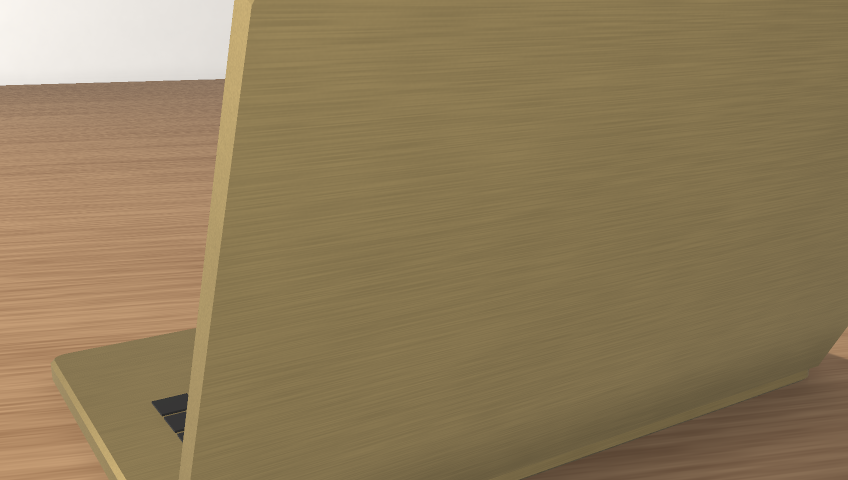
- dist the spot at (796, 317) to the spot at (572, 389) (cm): 12
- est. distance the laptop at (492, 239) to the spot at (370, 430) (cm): 8
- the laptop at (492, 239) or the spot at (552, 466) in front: laptop at (492, 239)
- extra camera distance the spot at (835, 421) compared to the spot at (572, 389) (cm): 7
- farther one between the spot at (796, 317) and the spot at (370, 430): spot at (796, 317)
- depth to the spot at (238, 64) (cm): 17
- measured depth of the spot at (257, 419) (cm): 24
